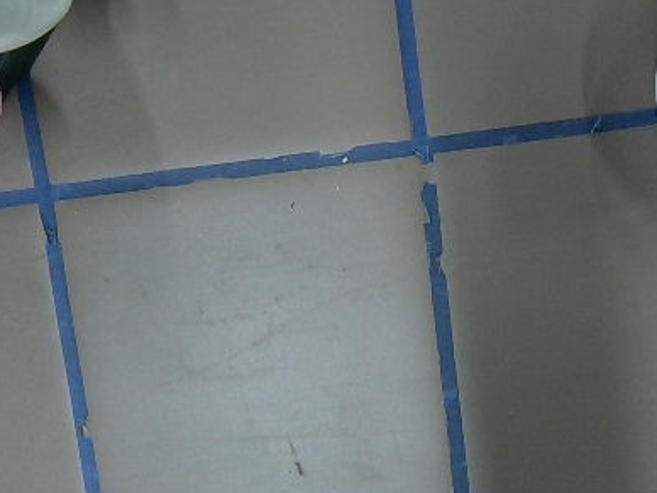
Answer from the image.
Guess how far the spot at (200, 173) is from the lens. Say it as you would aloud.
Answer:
Forty-nine centimetres.
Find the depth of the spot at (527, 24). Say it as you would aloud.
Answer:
Forty-six centimetres.
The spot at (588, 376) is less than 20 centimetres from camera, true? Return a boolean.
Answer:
False
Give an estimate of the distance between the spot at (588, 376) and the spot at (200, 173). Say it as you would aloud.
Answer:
Twenty-seven centimetres.
